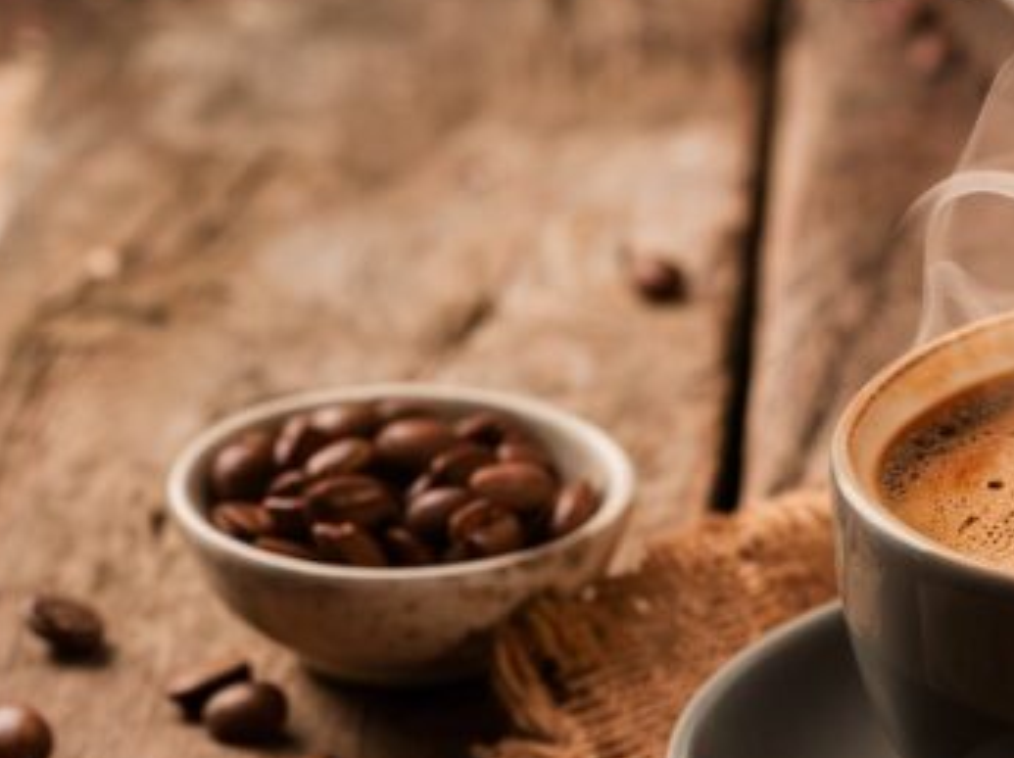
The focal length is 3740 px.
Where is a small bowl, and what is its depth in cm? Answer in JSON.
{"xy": [404, 597], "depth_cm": 58.2}
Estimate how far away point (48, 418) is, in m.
0.712
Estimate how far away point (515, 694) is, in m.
0.581
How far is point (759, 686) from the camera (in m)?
0.543
